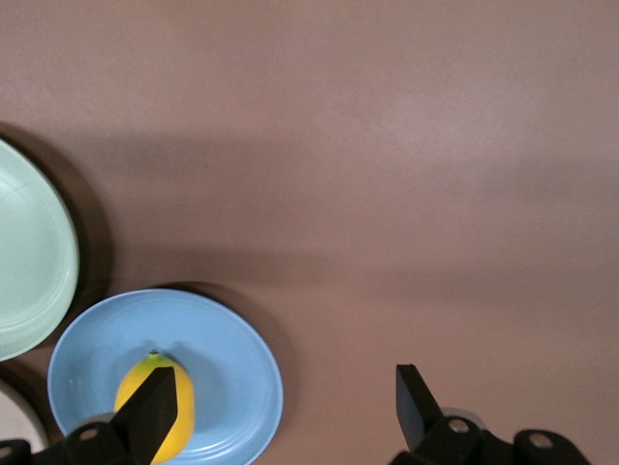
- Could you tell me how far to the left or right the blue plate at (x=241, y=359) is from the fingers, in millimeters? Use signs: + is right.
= -50
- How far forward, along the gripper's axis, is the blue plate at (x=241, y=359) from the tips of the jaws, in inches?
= 6.3
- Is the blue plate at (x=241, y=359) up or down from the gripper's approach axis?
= down
